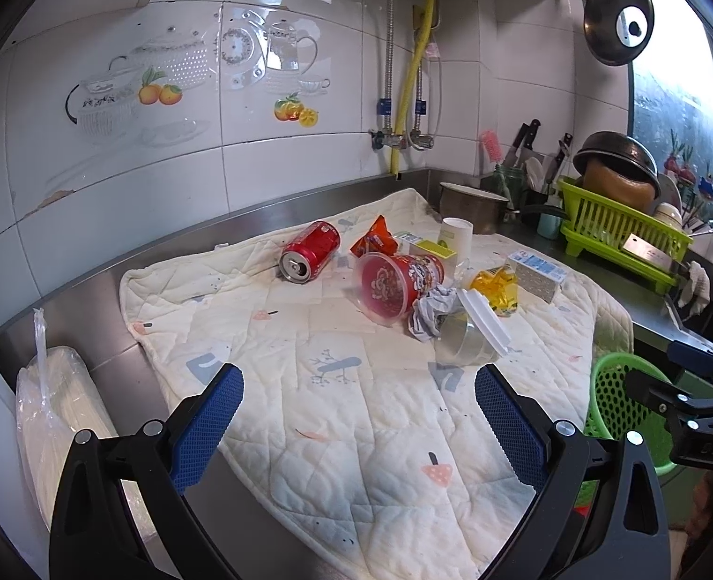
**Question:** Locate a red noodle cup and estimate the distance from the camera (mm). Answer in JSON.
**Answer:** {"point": [397, 282], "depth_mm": 348}

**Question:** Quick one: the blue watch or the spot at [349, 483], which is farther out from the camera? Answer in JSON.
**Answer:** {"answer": null}

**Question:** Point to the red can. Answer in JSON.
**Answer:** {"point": [310, 252]}

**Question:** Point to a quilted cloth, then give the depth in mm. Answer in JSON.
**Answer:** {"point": [357, 404], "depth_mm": 259}

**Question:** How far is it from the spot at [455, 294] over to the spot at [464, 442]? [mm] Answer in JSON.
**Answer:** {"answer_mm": 164}

